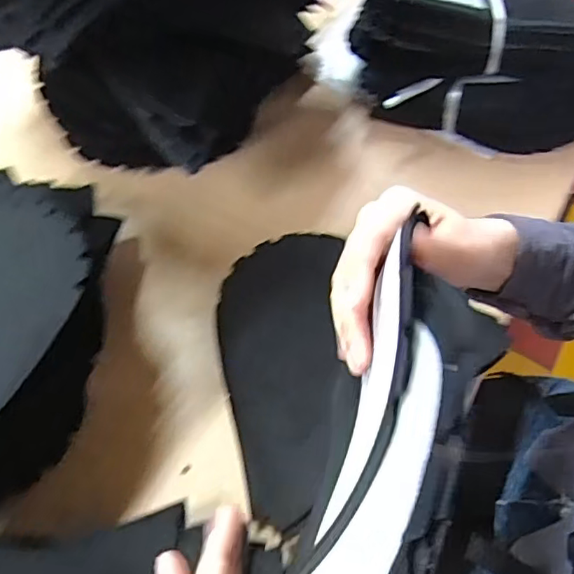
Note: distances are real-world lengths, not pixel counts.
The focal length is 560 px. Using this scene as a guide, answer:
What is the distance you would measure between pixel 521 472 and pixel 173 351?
35.2cm

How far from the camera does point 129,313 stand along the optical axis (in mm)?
553

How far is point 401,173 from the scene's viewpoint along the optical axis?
1.976ft

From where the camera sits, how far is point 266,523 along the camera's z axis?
45.1 centimetres

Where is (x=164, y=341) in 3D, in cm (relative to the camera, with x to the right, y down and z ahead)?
(-11.1, 4.9, 54.2)

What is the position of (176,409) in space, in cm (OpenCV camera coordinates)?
(-9.5, 10.7, 51.2)

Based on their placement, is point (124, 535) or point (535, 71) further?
point (535, 71)

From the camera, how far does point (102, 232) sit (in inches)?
21.52

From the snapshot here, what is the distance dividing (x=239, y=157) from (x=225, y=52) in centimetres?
14.1

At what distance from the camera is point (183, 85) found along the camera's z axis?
573mm

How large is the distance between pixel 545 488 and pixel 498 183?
12.62 inches

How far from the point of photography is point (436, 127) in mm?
630

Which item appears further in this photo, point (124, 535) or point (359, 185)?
point (359, 185)

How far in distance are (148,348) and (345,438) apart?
20.4cm

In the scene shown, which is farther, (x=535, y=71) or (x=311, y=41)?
(x=311, y=41)

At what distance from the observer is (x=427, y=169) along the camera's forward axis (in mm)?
603

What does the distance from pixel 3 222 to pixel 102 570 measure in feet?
0.870

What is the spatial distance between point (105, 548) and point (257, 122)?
1.469 ft

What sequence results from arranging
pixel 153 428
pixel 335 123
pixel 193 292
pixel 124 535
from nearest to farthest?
pixel 124 535 → pixel 153 428 → pixel 193 292 → pixel 335 123

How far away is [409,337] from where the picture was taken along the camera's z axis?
21.2 cm

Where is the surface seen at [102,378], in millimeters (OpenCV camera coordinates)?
(-159, 79, 520)

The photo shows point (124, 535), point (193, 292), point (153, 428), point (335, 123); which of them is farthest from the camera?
point (335, 123)

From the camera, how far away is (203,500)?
46.9cm
